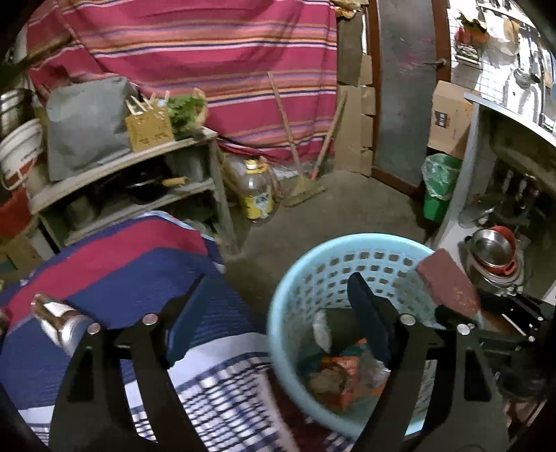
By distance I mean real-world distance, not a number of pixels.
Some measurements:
straight-line distance the spot at pixel [165, 190] to the spot at pixel [382, 202] - 123 cm.
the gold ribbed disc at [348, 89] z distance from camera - No gold ribbed disc in view.
striped blue-and-red cloth position in the image - [114, 264]
excess range of the spot at pixel [186, 51] relative to the spot at pixel [453, 290] - 57 cm.
